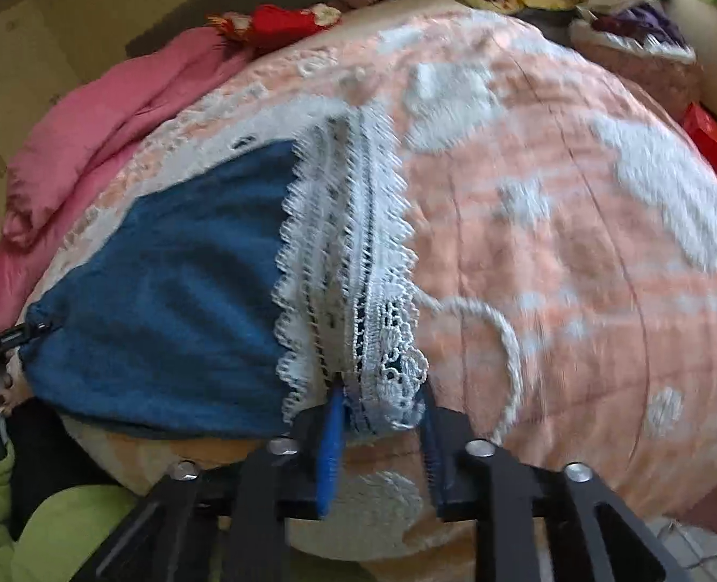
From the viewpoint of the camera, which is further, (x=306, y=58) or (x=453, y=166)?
(x=306, y=58)

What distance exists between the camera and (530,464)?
0.322 feet

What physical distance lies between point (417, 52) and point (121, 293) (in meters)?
0.426

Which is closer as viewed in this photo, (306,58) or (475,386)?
(475,386)

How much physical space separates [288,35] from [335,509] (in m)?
1.210

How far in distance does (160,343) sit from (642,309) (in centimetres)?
25.7

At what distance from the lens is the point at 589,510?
0.045m

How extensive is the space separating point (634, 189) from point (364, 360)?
0.560ft

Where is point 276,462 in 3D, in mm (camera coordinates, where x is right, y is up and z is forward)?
(-20, -40, 69)

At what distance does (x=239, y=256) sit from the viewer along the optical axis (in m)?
0.186

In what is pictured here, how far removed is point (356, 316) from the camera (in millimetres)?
118

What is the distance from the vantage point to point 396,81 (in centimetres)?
26.9

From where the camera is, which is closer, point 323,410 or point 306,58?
point 323,410

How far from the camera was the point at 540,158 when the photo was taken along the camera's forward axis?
16.4 cm

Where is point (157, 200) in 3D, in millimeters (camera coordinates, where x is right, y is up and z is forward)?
(-203, 92, 280)

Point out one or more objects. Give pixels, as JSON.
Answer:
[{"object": "white lace hem", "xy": [347, 282]}]

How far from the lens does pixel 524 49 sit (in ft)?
0.868

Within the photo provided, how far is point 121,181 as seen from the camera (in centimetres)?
47.9
